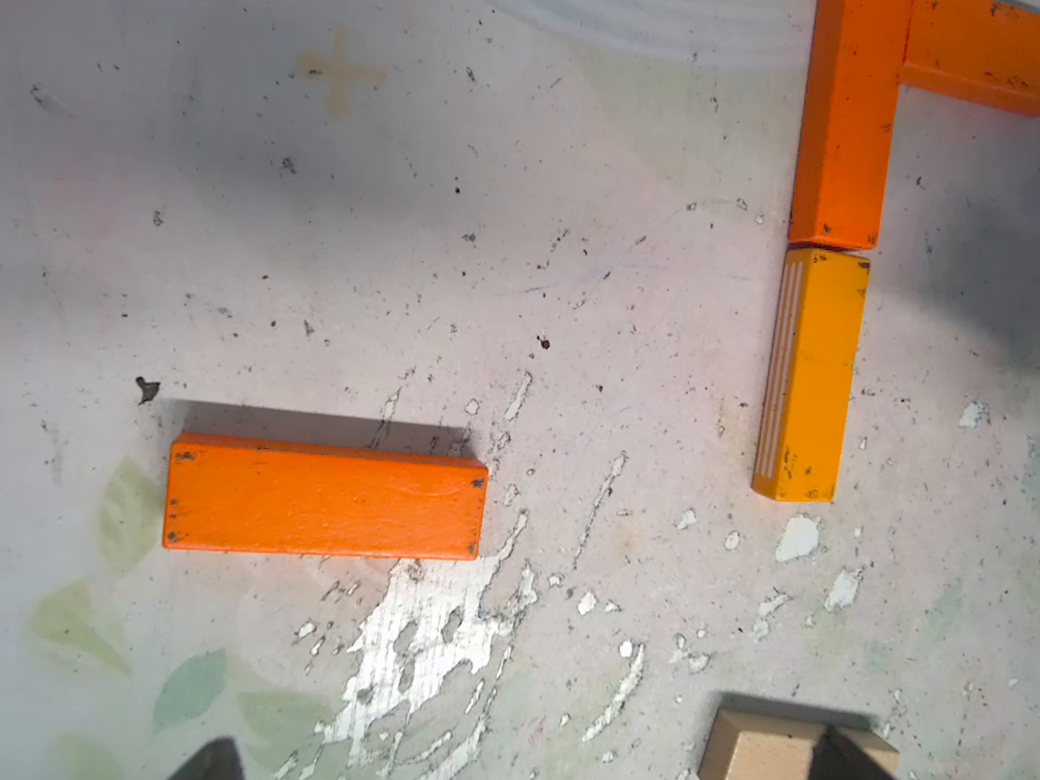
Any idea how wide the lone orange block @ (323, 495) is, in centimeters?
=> 3.0
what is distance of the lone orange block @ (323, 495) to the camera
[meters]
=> 0.181
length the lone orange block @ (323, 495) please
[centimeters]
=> 8.8
